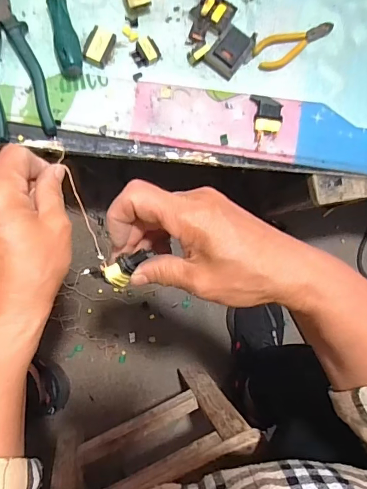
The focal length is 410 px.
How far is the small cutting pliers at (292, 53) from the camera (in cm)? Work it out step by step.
Edge pixels: (253, 57), (328, 22)
Real size parallel to the image plane ≈ 10.3 cm
Apparent size = √((328 - 253)² + (57 - 22)²) = 83 px
Distance = focal length × real size / apparent size = 410 × 10.3 / 83 = 50.9 cm
